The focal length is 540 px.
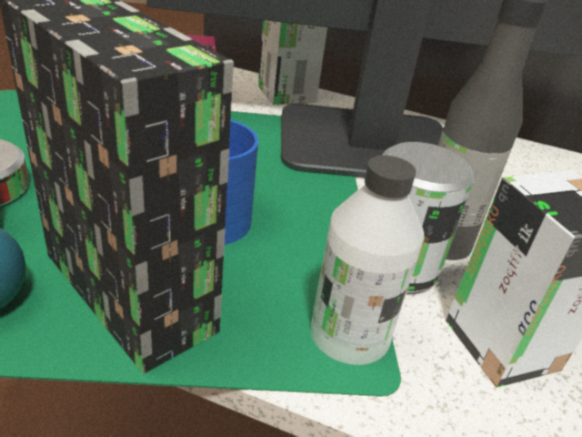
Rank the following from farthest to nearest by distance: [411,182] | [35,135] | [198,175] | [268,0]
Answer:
[268,0], [35,135], [411,182], [198,175]

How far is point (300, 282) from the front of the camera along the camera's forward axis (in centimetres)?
46.1

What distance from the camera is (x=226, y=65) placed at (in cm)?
28.4

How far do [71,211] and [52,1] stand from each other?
133mm

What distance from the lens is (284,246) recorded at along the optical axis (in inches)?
19.65

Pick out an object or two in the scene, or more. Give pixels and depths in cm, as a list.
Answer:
- bottle [367,265]: 34.2 cm
- monitor [382,67]: 59.8 cm
- box [127,165]: 27.3 cm

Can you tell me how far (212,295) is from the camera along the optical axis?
14.81 inches

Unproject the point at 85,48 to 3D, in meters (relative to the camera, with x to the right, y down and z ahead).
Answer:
(-0.105, -0.086, 0.276)

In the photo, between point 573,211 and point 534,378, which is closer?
point 573,211

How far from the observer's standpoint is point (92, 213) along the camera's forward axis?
0.336m

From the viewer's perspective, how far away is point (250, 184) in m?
0.476

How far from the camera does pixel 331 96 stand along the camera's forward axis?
80.5 centimetres

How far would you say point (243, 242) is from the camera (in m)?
0.497

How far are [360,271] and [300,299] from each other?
0.360 ft

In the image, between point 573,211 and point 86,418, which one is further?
point 86,418

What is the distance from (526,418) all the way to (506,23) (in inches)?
11.29

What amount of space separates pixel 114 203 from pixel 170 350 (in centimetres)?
12.4

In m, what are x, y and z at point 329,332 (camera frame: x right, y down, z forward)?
(0.028, 0.082, 0.388)
